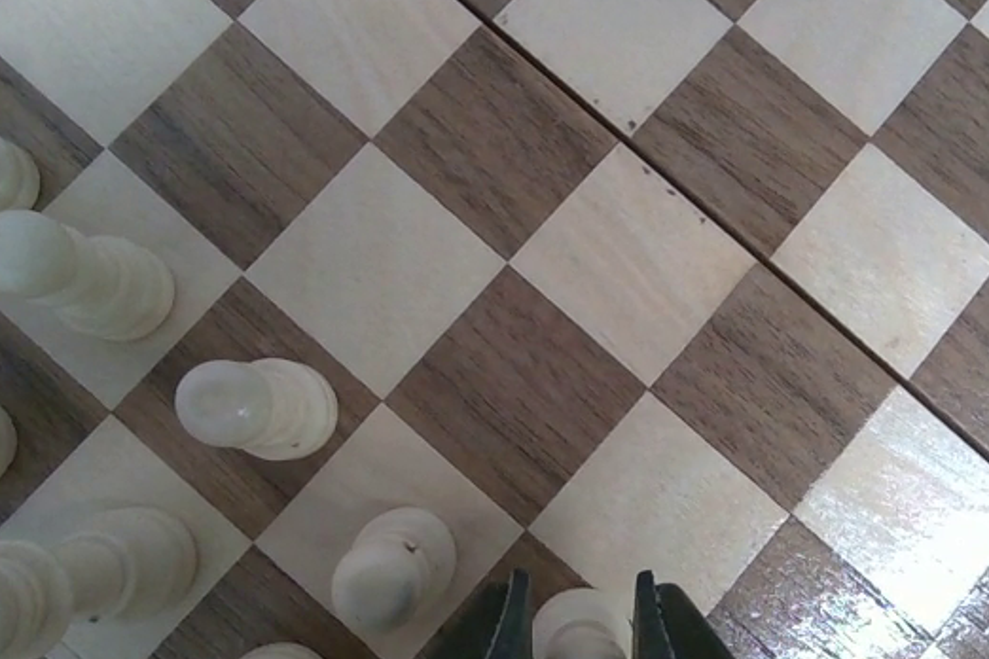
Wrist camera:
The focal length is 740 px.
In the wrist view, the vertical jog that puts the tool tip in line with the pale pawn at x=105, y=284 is 3.7 cm up.
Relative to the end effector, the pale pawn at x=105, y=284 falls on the left.
